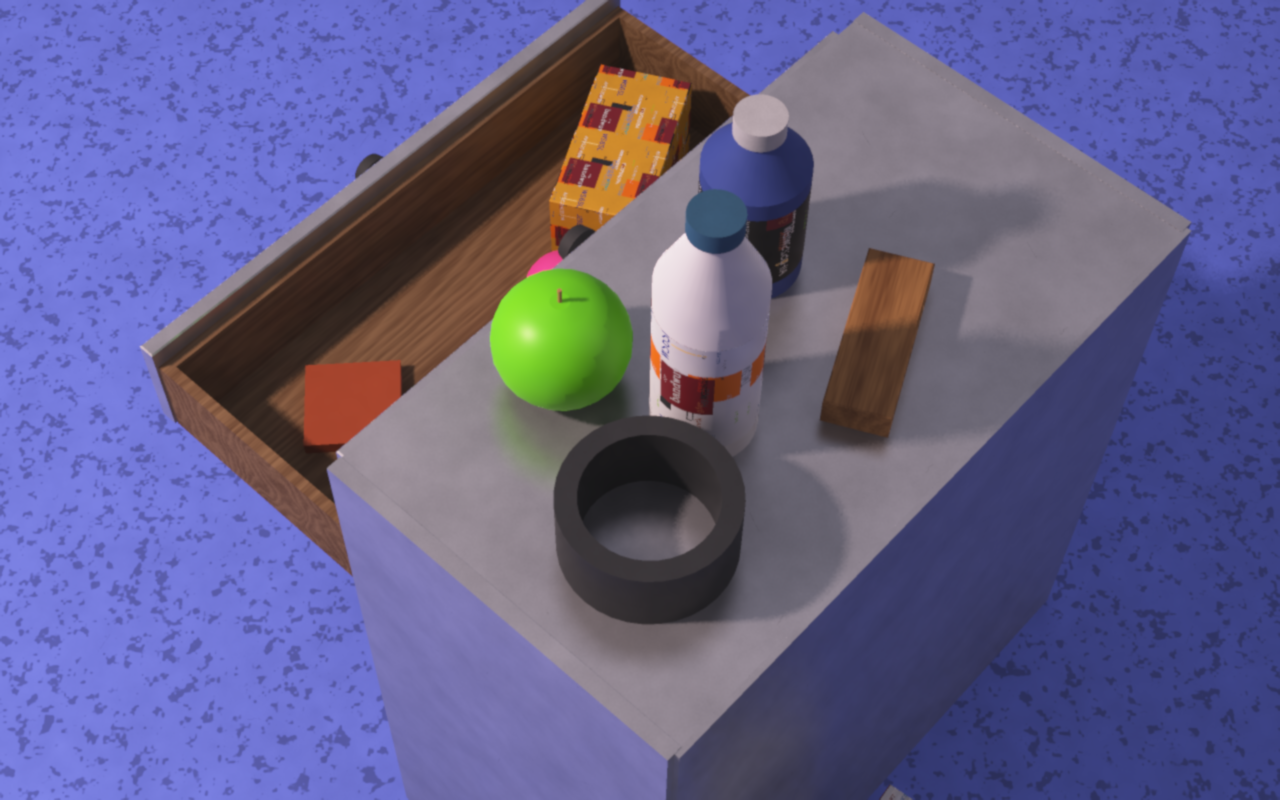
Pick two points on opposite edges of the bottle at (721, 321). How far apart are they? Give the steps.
Real size: about 5.9 cm
Endpoints: (651, 315), (767, 326)
Size in the image = sqrt((767 - 651)^2 + (326 - 315)^2) = 117 px
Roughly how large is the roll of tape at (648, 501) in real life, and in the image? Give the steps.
Real size: about 11.0 cm
Endpoints: (644, 416), (656, 623)
Size in the image = sqrt((656 - 644)^2 + (623 - 416)^2) = 207 px
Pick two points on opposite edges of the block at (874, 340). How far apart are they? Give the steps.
Real size: about 3.9 cm
Endpoints: (843, 332), (911, 351)
Size in the image = sqrt((911 - 843)^2 + (351 - 332)^2) = 71 px
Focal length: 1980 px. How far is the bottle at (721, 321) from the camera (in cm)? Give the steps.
Distance = focal length * real size / size in the image = 1980 * 5.9 / 117 = 99.8 cm
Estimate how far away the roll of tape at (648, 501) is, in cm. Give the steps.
Distance = focal length * real size / size in the image = 1980 * 11.0 / 207 = 105.2 cm
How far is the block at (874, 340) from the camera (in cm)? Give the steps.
Distance = focal length * real size / size in the image = 1980 * 3.9 / 71 = 108.8 cm
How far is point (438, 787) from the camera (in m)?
1.406
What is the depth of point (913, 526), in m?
1.097
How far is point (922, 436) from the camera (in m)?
1.112
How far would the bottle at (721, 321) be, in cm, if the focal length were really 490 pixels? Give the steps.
Distance = focal length * real size / size in the image = 490 * 5.9 / 117 = 24.7 cm
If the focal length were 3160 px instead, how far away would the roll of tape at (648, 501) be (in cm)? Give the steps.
Distance = focal length * real size / size in the image = 3160 * 11.0 / 207 = 167.9 cm
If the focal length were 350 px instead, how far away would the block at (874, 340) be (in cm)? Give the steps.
Distance = focal length * real size / size in the image = 350 * 3.9 / 71 = 19.2 cm
